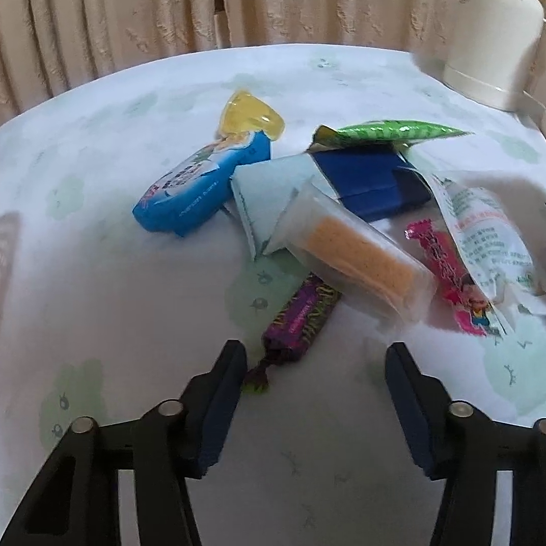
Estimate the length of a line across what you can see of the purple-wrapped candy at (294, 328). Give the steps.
Real span ≈ 5.5 cm
Endpoints: (250, 390), (327, 285)
Span in pixels = √((327 − 250)² + (390 − 285)²) = 130 px
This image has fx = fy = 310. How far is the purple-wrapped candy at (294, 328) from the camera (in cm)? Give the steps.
Distance = focal length × real span / span in pixels = 310 × 5.5 / 130 = 13.1 cm
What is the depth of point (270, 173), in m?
0.160
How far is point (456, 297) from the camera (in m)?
0.133
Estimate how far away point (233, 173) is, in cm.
17.0
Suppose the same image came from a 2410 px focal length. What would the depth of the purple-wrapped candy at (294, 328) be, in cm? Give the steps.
Distance = focal length × real span / span in pixels = 2410 × 5.5 / 130 = 102.0 cm
